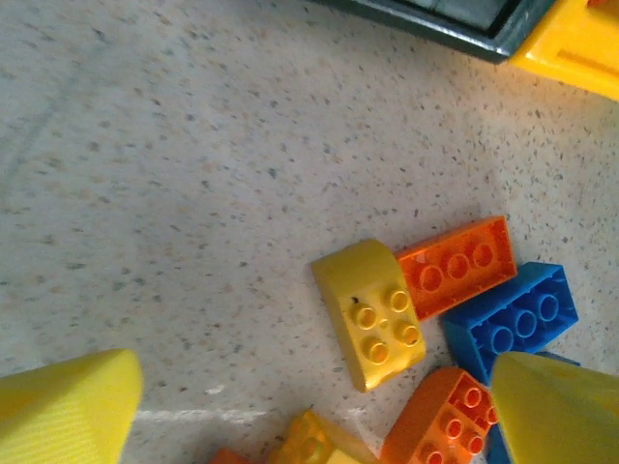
**Question:** To come at the orange brick near <465, 261> from its side facing away from the gripper, should you approach it from its right or left, in the camera's view?
1) left
2) right
**Answer:** 2) right

**Question:** Does the left side of the frame lie nearer to the blue brick near <520, 314> than the right side does?
1) no
2) yes
**Answer:** 1) no

